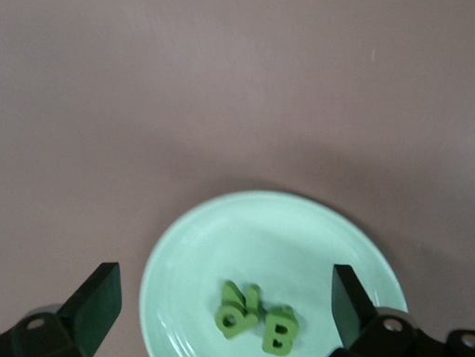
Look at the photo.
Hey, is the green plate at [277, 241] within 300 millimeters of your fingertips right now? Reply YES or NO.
YES
